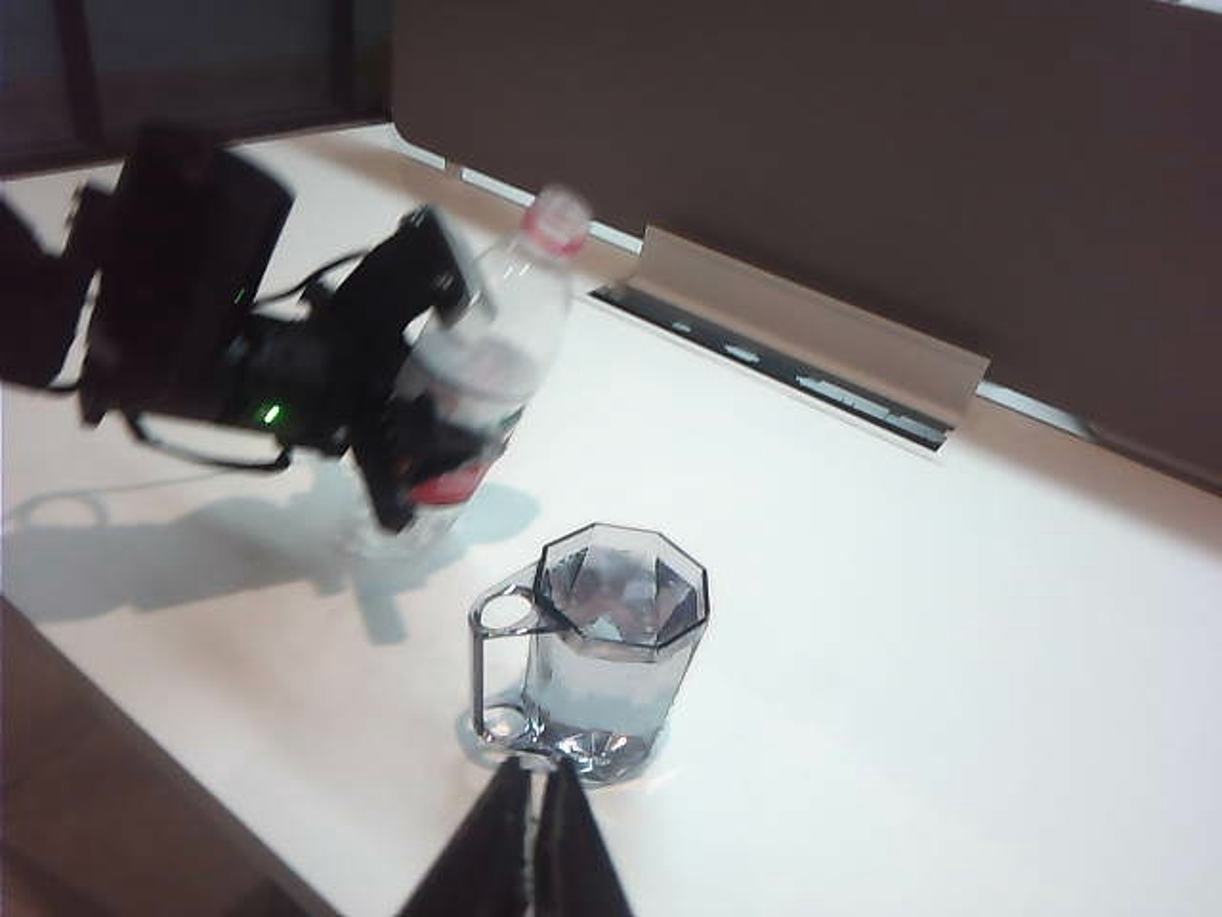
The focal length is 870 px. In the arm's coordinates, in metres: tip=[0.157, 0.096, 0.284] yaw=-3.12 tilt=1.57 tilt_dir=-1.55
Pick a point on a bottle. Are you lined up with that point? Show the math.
Bottle: pixel (476, 373)
Where the gripper would land if it went straight down: below the image
Offset right in the image ~ -0.045 m
Offset up in the image ~ 0.313 m
Image right, in the arm's axes = (cos(yaw), sin(yaw)) = (cos(-3.12), sin(-3.12)) = (-1.000, -0.022)
Image up, in the arm's axes = (-sin(yaw), cos(yaw)) = (0.022, -1.000)
Move = offset right * image right + offset up * image up = -0.045 * (-1.000, -0.022) + 0.313 * (0.022, -1.000) = (0.052, -0.312) m
New position = tip + move = (0.157, 0.096) + (0.052, -0.312) = (0.209, -0.216) m
Distance to move = sqrt(0.052**2 + (-0.312)**2) = 0.316 m
Lined up (within 0.02 m)? 0.316 >= 0.02, so no
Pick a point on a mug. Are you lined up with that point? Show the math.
Mug: pixel (602, 650)
Where the gripper would land if it went straight down: below the image
Offset right in the image ~ 0.031 m
Offset up in the image ~ 0.205 m
Image right, in the arm's axes = (cos(yaw), sin(yaw)) = (cos(-3.12), sin(-3.12)) = (-1.000, -0.022)
Image up, in the arm's axes = (-sin(yaw), cos(yaw)) = (0.022, -1.000)
Move = offset right * image right + offset up * image up = 0.031 * (-1.000, -0.022) + 0.205 * (0.022, -1.000) = (-0.026, -0.206) m
New position = tip + move = (0.157, 0.096) + (-0.026, -0.206) = (0.131, -0.110) m
Distance to move = sqrt((-0.026)**2 + (-0.206)**2) = 0.208 m
Lined up (within 0.02 m)? 0.208 >= 0.02, so no
